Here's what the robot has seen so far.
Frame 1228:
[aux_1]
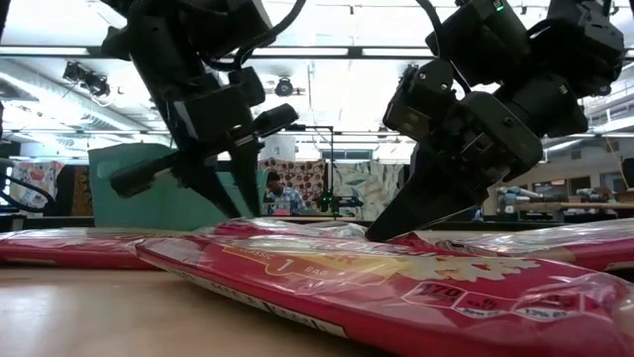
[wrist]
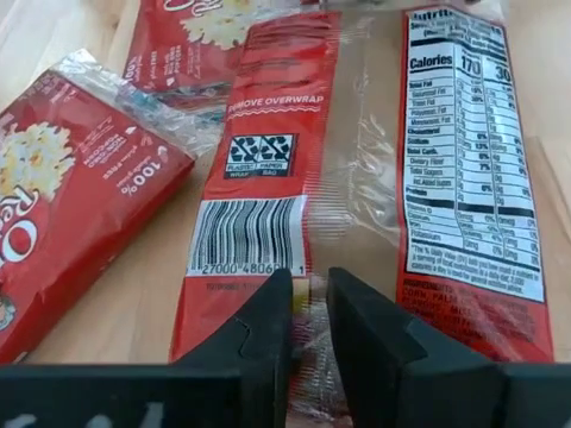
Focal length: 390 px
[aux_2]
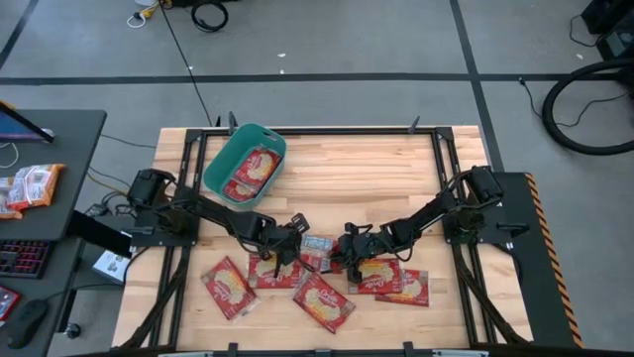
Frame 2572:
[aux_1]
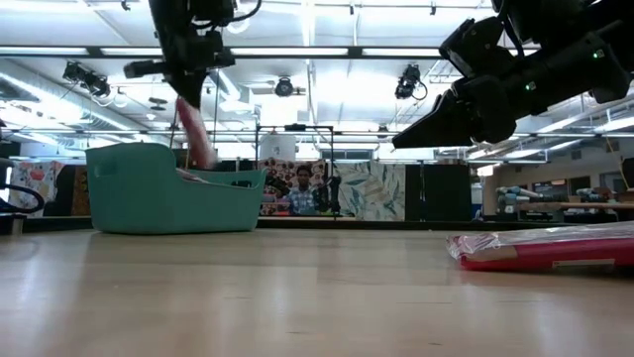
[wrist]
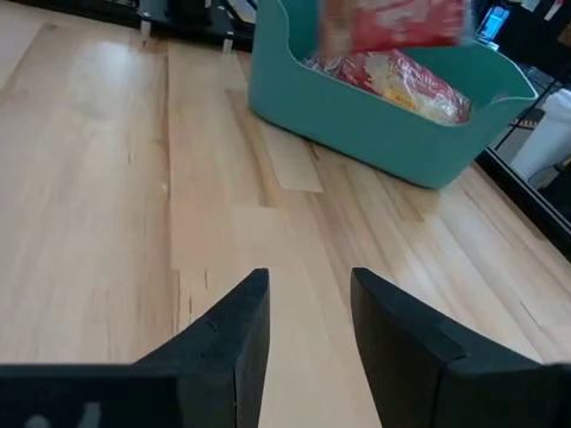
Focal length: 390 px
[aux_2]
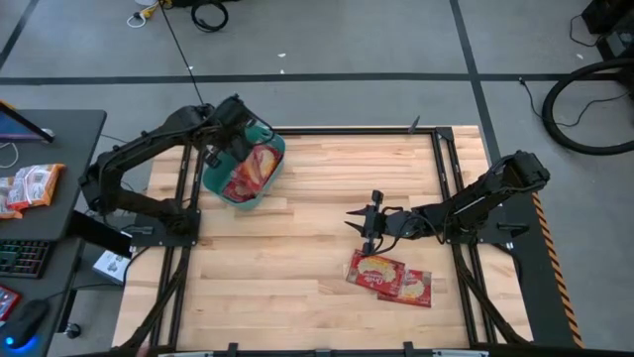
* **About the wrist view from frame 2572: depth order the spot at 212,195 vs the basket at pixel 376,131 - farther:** the basket at pixel 376,131
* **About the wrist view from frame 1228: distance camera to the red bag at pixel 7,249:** 135 mm
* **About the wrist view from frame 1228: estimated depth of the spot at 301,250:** 111 mm
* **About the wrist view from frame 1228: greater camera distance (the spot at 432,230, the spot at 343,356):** the spot at 432,230
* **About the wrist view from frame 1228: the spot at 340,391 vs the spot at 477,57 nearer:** the spot at 340,391
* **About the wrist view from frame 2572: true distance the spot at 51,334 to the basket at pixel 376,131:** 305 mm
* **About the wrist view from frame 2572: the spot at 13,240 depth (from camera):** 216 mm
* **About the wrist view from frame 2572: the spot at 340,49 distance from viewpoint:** 358 mm
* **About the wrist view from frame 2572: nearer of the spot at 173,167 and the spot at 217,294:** the spot at 217,294
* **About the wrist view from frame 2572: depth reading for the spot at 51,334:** 184 mm
